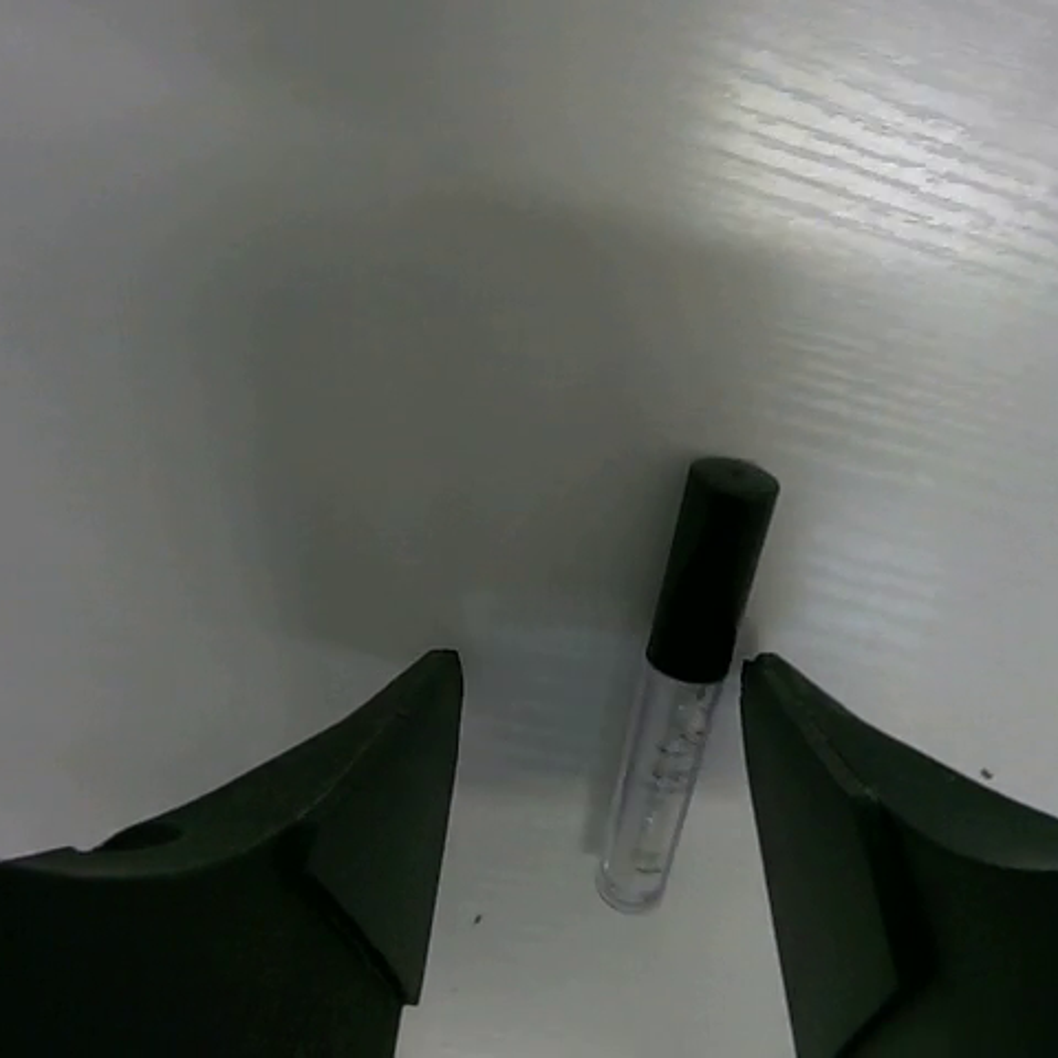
### I'm curious how wide the black cap is. [cm]
1.3

### Give me the depth of the black cap. [cm]
12.6

### real length of the black cap? [cm]
3.7

